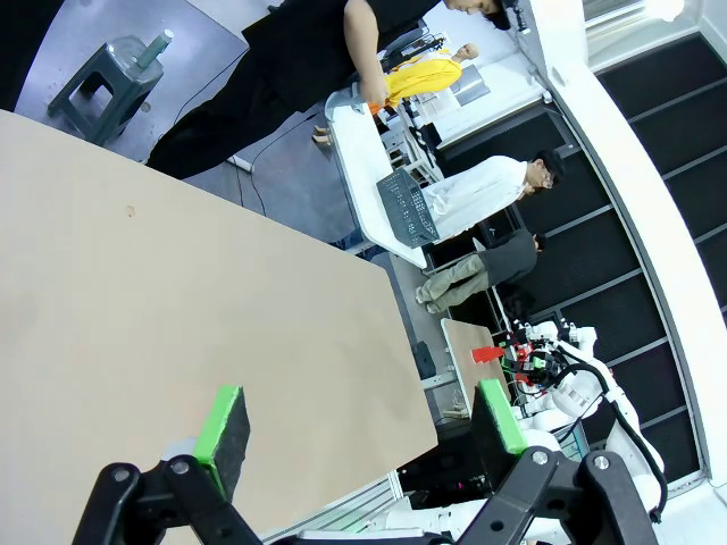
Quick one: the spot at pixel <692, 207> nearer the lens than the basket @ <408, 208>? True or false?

False.

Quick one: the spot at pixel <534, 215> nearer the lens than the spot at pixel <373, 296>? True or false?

False.

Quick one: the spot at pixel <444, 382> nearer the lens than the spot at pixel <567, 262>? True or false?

True.

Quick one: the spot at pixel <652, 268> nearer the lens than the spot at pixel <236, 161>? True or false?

False.

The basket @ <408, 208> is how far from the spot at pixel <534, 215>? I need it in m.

Somewhere around 2.69 m.

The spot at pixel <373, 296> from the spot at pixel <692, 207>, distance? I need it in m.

Roughly 3.70 m.

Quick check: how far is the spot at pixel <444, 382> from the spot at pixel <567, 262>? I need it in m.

Just about 2.25 m.

